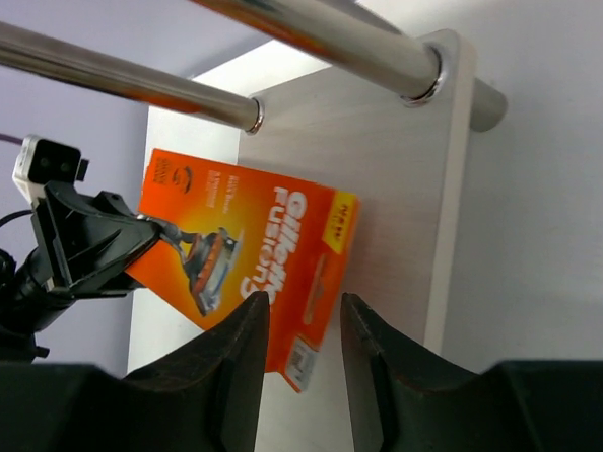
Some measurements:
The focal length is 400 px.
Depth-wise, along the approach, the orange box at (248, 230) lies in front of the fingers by 74 millimetres.
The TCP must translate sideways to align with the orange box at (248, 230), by 31 millimetres left.
